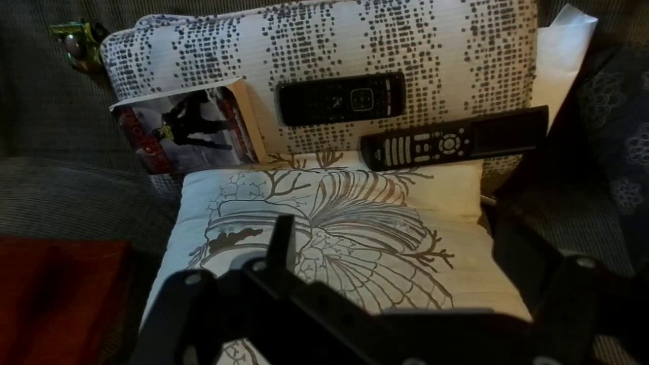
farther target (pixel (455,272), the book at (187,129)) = book at (187,129)
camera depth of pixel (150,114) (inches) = 18
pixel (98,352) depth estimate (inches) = 17
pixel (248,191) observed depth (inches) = 18
